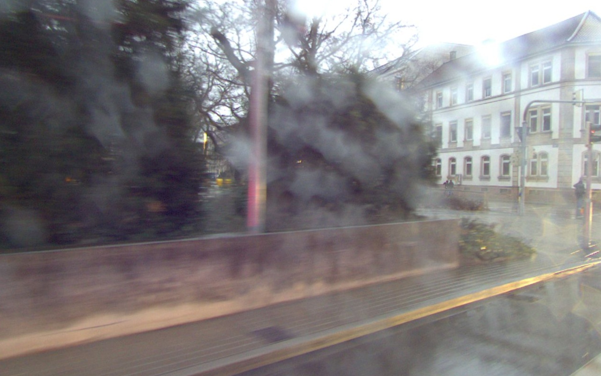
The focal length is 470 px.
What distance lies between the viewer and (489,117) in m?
47.8

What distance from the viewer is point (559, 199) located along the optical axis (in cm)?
3934

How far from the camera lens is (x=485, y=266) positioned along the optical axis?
8654 mm

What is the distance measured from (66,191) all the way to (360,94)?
5.42m

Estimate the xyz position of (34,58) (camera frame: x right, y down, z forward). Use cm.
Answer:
(-310, -145, 523)

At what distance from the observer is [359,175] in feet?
25.4

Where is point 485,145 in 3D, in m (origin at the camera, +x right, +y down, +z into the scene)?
(18.09, -4.02, 47.65)

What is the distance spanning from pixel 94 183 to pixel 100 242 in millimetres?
696

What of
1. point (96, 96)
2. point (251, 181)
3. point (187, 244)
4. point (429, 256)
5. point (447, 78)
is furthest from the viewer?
point (447, 78)

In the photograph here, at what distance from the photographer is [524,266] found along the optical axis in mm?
8937

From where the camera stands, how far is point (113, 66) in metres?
5.75

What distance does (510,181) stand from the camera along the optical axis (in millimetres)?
44747

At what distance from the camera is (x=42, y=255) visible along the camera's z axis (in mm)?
5166

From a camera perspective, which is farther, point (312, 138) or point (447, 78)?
point (447, 78)

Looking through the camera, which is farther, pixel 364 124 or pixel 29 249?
pixel 364 124

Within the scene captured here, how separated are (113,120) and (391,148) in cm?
485

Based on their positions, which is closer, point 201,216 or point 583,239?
point 201,216

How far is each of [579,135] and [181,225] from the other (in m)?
39.5

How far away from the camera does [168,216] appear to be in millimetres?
6810

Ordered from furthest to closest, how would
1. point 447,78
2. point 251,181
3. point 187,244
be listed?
point 447,78
point 251,181
point 187,244

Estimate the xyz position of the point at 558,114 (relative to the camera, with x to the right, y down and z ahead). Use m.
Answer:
(20.78, -5.75, 39.68)

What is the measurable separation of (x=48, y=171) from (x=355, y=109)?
4903 millimetres

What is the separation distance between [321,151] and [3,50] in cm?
494
